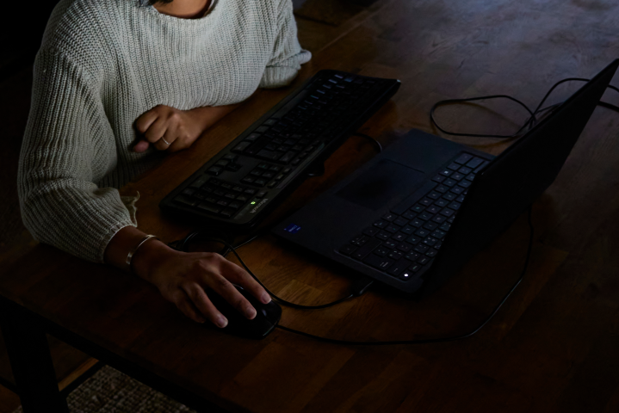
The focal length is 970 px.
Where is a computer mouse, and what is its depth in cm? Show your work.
Location: (240, 320)
Opposite edges: (207, 295), (278, 322)
Span in the image = √((278 − 207)² + (322 − 295)²) = 76 px
Real span ≈ 9.4 cm
Depth = focal length × real span ÷ span in the image = 970 × 9.4 ÷ 76 = 120.0 cm
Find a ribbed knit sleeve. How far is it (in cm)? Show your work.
Location: (68, 162)
Opposite edges: (56, 53), (80, 256)
Span in the image = √((80 − 56)² + (256 − 53)²) = 204 px
Real span ≈ 28.5 cm
Depth = focal length × real span ÷ span in the image = 970 × 28.5 ÷ 204 = 135.5 cm
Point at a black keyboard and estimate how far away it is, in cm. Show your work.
Location: (278, 151)
Opposite edges: (178, 217), (393, 79)
Span in the image = √((393 − 178)² + (217 − 79)²) = 255 px
Real span ≈ 38.1 cm
Depth = focal length × real span ÷ span in the image = 970 × 38.1 ÷ 255 = 144.9 cm
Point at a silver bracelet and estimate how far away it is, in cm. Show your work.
Location: (136, 249)
Opposite edges: (126, 268), (150, 235)
Span in the image = √((150 − 126)² + (268 − 235)²) = 41 px
Real span ≈ 5.3 cm
Depth = focal length × real span ÷ span in the image = 970 × 5.3 ÷ 41 = 125.4 cm
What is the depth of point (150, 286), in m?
1.283
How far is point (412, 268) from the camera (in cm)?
125.3
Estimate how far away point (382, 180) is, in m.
1.410
